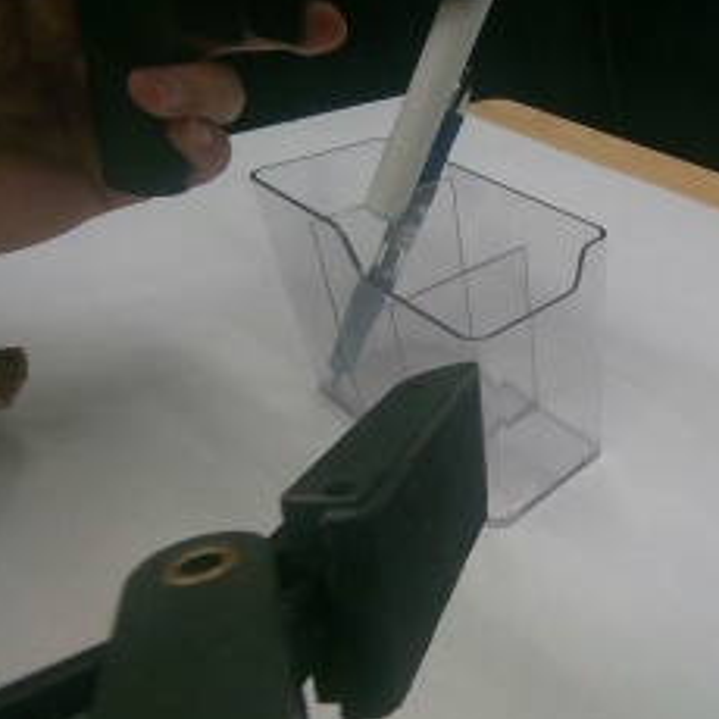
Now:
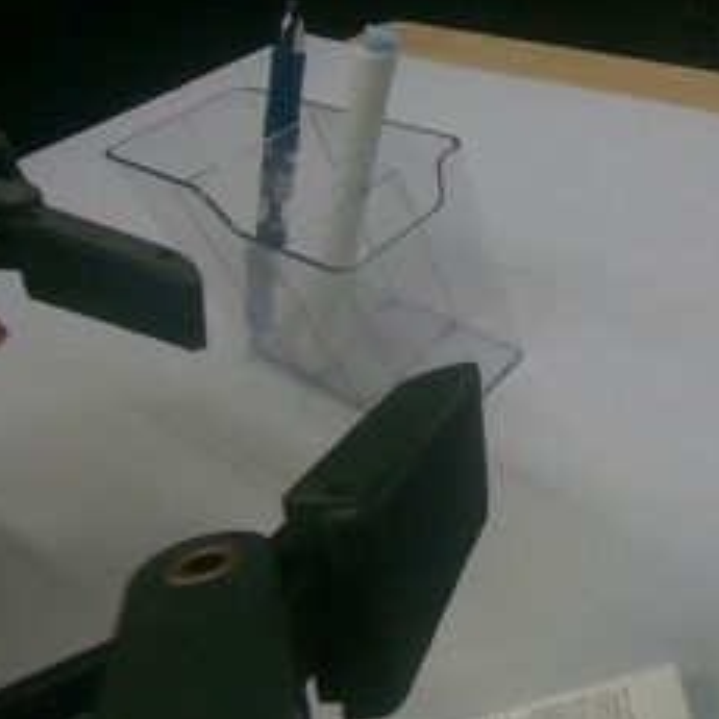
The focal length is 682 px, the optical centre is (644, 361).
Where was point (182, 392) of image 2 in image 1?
[243, 417]
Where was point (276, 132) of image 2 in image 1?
[422, 186]
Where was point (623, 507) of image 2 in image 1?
[691, 642]
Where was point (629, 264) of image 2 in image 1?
[715, 378]
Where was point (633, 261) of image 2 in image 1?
[718, 375]
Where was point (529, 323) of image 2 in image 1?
[608, 418]
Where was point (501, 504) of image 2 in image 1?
[561, 611]
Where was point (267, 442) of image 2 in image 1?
hidden
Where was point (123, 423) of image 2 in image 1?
[177, 437]
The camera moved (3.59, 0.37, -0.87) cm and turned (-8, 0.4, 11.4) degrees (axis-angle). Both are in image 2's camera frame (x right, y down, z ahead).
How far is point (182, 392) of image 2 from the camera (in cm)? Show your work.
In image 1: (243, 417)
Lens distortion: small
Without the rotation = (243, 417) rotated by (8, -0.4, -11.4) degrees = (250, 401)
Parallax in x = 250 - 182 = 68 px
Pixels from centre = 250 - 644 = -394 px
Depth = (focal length * move right - pixels from centre * move ahead) / parallax = (682 * 3.59 - (-394) * (-0.87)) / 68 = (2448.38 - 342.78) / 68 = 2105.6 / 68 = 31.0 cm
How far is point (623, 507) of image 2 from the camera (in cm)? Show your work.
In image 1: (691, 642)
Lens distortion: small
Without the rotation = (691, 642) rotated by (8, -0.4, -11.4) degrees = (727, 523)
Parallax in x = 727 - 623 = 104 px
Pixels from centre = 727 - 644 = 83 px
Depth = (focal length * move right - pixels from centre * move ahead) / parallax = (682 * 3.59 - 83 * (-0.87)) / 104 = (2448.38 - (-72.21)) / 104 = 2520.59 / 104 = 24.2 cm
